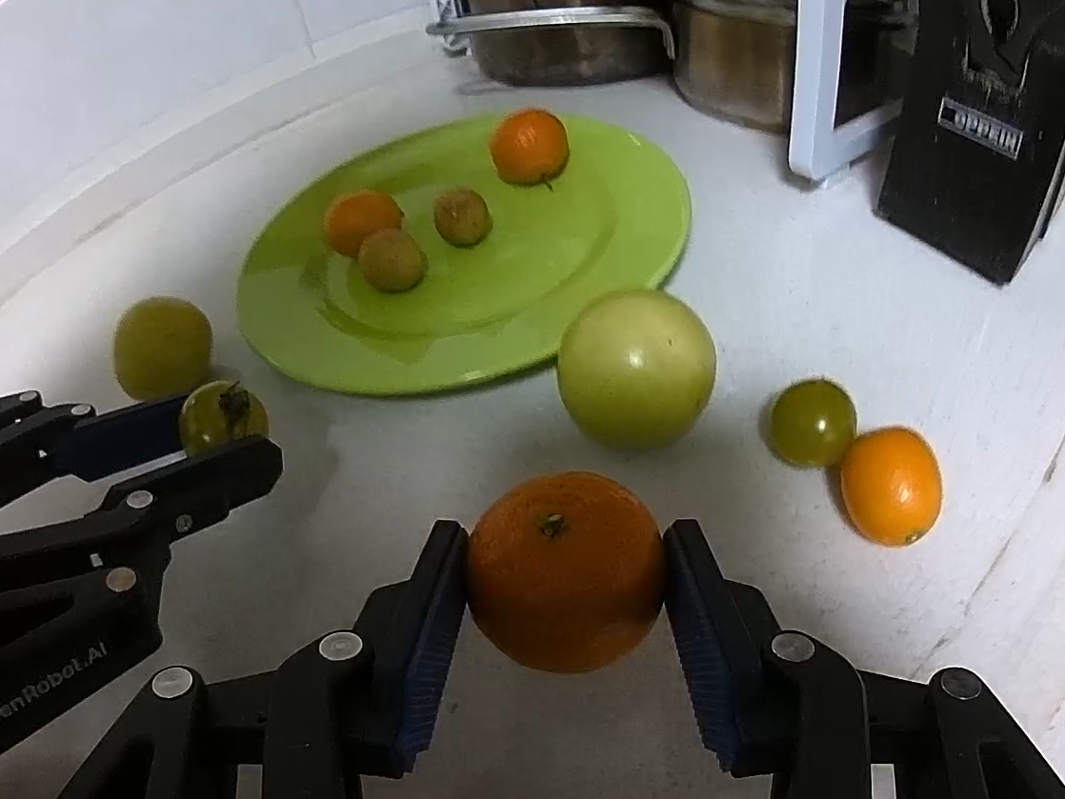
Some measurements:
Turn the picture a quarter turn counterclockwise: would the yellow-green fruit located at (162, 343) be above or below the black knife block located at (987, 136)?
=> below
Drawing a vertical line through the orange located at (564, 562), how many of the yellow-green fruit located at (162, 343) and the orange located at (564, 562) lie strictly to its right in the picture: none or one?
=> none
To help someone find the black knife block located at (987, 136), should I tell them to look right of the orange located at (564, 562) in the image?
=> yes
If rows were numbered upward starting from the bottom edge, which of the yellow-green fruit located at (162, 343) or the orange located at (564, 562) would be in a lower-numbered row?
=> the orange
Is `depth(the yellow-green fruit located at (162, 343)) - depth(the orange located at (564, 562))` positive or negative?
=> positive
